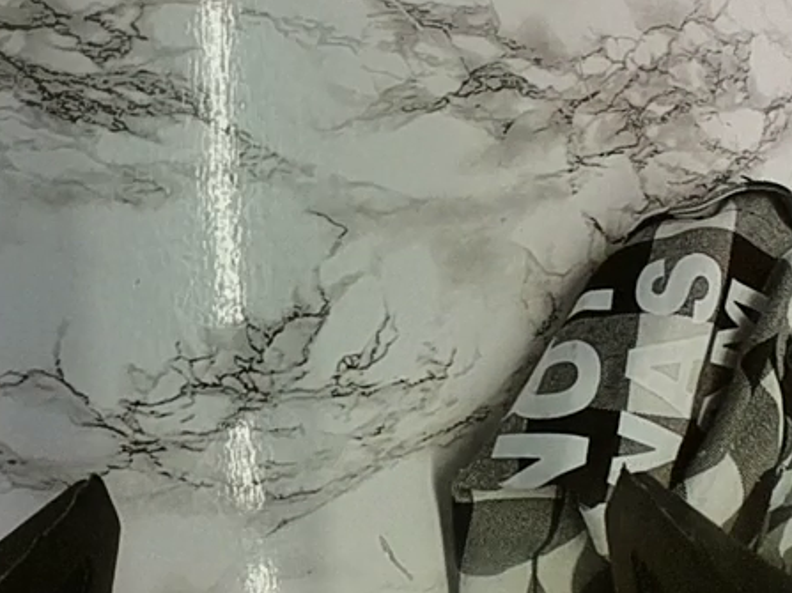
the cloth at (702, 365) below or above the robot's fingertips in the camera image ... above
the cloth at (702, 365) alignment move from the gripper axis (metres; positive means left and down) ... -0.132, 0.050
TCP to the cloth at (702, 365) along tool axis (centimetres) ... 9.4
